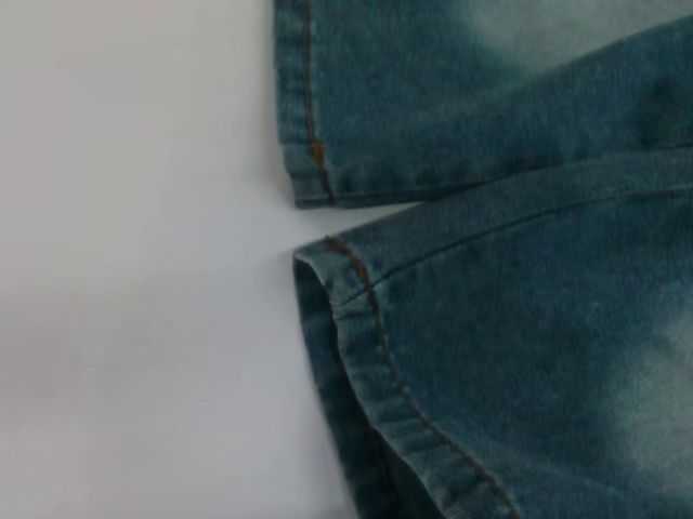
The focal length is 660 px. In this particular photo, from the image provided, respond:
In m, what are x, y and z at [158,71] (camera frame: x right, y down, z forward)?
(-0.076, -0.081, 0.280)

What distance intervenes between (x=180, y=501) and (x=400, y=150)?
149 mm

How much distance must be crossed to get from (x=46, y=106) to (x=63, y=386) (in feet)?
0.39

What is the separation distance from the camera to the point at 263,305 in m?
0.25

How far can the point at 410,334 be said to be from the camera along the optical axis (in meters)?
0.22

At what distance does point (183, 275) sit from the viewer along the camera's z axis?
25.3 cm

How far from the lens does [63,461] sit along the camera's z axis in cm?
23.5

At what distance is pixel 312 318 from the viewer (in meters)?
0.24

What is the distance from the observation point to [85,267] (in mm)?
256

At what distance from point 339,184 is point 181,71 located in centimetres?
8.7

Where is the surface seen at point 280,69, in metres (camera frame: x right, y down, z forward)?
(-0.024, -0.080, 0.275)

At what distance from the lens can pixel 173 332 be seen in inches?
9.69

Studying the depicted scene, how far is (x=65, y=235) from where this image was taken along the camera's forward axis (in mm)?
261

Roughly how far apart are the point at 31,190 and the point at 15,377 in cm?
7.5

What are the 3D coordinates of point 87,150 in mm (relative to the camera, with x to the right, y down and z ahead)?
(-103, -46, 271)

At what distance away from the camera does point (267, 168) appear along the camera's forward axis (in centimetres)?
26.4

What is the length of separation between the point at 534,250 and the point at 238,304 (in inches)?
4.25

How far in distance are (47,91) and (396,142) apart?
0.15 m
